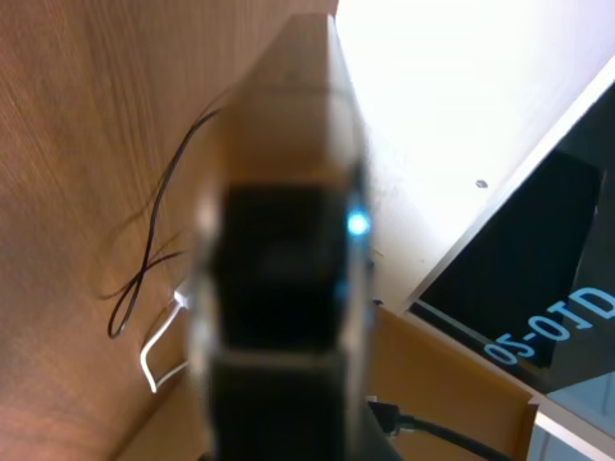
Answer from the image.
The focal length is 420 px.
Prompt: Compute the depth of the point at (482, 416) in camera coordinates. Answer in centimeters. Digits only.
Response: 108.4

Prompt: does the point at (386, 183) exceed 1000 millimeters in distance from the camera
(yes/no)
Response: No.

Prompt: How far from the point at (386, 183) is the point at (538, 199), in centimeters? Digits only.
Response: 27.6

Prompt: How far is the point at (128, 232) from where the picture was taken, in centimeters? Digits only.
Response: 46.7

